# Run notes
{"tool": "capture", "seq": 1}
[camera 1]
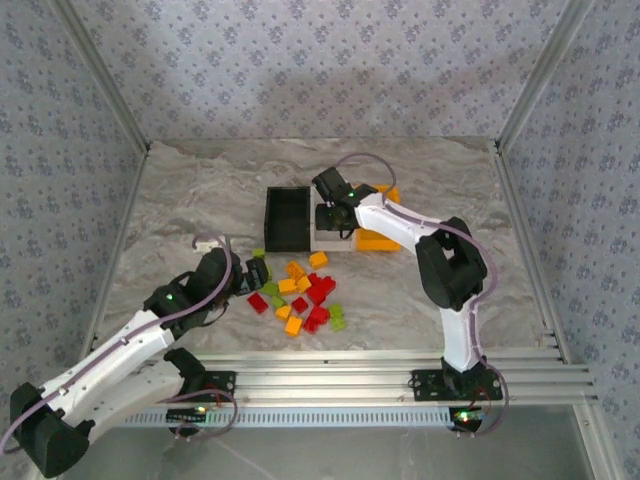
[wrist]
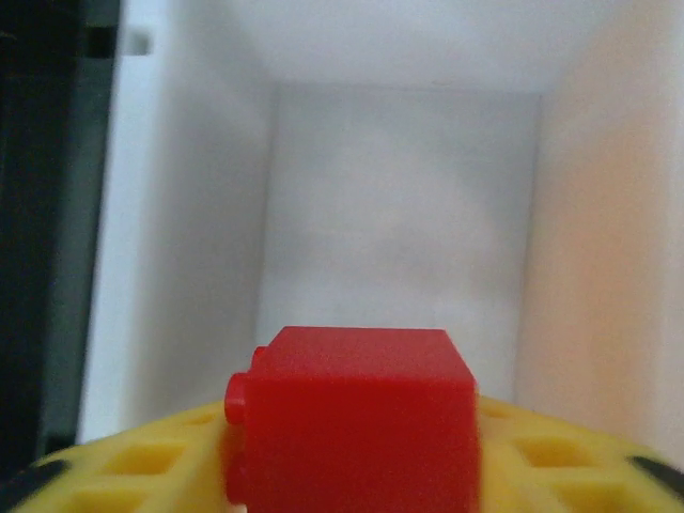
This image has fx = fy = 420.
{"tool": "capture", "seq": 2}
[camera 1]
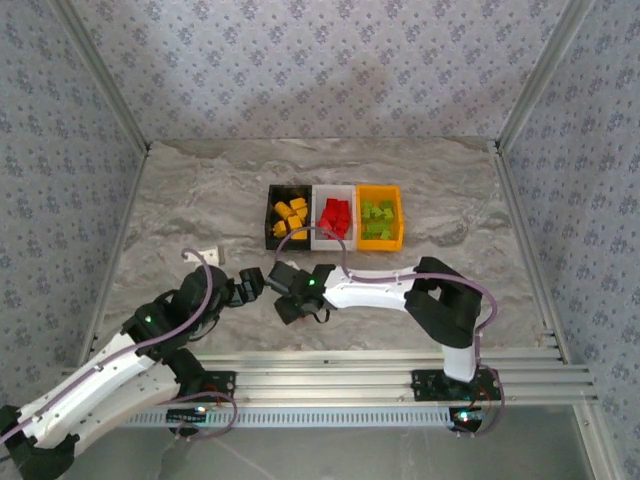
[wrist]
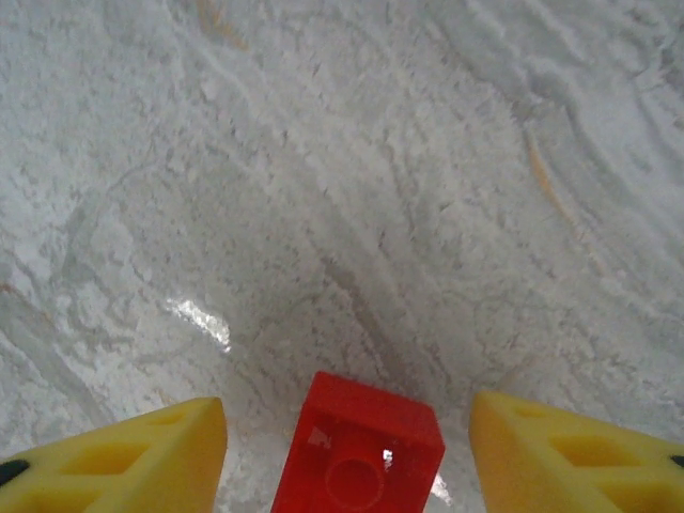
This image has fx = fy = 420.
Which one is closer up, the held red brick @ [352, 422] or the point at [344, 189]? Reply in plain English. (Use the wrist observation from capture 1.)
Between the held red brick @ [352, 422] and the point at [344, 189], the one more in the foreground is the held red brick @ [352, 422].

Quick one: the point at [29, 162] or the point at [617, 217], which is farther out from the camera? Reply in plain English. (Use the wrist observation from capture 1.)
Between the point at [617, 217] and the point at [29, 162], the more distant from the lens is the point at [29, 162].

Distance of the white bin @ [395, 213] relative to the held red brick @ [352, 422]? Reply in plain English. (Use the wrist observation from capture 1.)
From the held red brick @ [352, 422] to the white bin @ [395, 213] it is 9.9 cm.

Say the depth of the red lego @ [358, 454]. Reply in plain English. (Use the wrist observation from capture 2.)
In camera coordinates, the red lego @ [358, 454] has a depth of 9.1 cm.

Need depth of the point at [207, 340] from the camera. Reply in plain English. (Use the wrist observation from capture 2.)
The point at [207, 340] is at a depth of 11.4 cm.

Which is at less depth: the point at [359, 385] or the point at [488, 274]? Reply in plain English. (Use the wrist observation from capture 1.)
Of the point at [359, 385] and the point at [488, 274], the one in front from the camera's view is the point at [359, 385].

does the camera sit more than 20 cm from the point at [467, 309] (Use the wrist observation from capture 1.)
No.

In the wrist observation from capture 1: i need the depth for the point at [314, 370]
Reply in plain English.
The point at [314, 370] is at a depth of 6.8 cm.

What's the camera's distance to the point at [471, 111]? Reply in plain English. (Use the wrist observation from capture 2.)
The distance between the camera and the point at [471, 111] comes out to 10.4 cm.

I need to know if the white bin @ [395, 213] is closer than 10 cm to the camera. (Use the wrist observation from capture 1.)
No.

